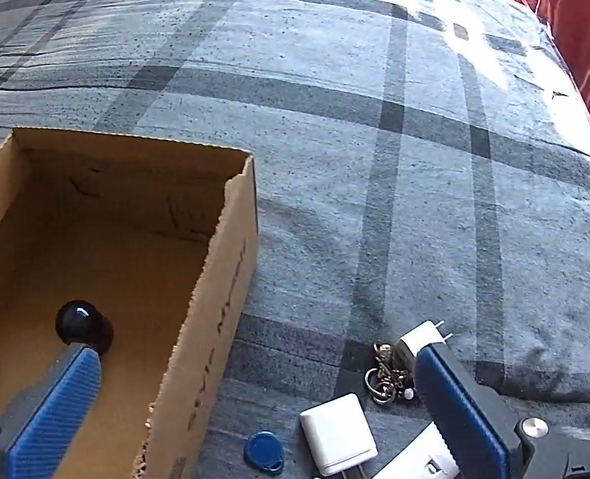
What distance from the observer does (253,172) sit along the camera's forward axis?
0.801 ft

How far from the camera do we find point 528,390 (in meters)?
0.272

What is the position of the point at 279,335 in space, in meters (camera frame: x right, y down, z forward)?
(-0.012, 0.075, 0.293)

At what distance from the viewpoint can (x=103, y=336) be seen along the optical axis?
0.261m

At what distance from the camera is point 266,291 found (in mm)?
313

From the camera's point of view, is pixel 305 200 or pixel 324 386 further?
pixel 305 200

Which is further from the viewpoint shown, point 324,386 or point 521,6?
point 521,6

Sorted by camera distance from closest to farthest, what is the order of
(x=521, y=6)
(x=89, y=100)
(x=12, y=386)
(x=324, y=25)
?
1. (x=12, y=386)
2. (x=89, y=100)
3. (x=324, y=25)
4. (x=521, y=6)

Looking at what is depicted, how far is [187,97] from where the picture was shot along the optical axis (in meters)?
0.431

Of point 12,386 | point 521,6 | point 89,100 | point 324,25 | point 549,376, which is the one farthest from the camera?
point 521,6

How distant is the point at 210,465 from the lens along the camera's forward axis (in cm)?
23.7

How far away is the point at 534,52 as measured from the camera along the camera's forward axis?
0.555 m

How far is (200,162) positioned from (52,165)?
0.148 meters

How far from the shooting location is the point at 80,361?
3.65 inches

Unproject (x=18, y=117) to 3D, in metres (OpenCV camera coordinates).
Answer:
(-0.380, -0.171, 0.414)

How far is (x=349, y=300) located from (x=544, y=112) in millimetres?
439

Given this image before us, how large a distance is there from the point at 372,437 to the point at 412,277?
5.68 inches

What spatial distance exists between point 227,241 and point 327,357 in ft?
0.438

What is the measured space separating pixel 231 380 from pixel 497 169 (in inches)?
14.53

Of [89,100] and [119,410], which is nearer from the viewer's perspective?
[119,410]

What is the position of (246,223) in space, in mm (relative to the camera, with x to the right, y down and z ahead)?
(-31, -10, 248)

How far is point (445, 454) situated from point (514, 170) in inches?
13.14

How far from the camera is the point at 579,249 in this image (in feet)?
1.140
